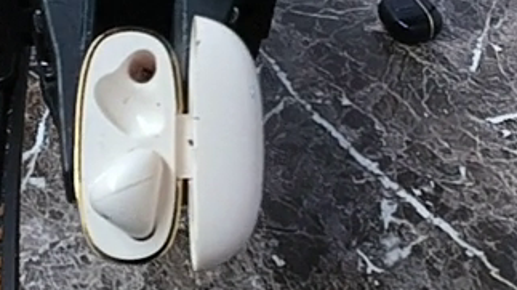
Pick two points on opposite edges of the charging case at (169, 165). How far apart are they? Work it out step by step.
Real size ≈ 4.5 cm
Opposite edges: (169, 47), (169, 247)
Size in the image = 247 - 47 = 200 px
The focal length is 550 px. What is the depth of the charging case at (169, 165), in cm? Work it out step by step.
Depth = focal length × real size / size in the image = 550 × 4.5 / 200 = 12.4 cm
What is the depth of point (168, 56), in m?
0.12
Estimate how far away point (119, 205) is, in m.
0.11
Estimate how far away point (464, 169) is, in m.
0.31
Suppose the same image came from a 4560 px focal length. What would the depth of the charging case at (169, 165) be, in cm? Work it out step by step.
Depth = focal length × real size / size in the image = 4560 × 4.5 / 200 = 102.6 cm
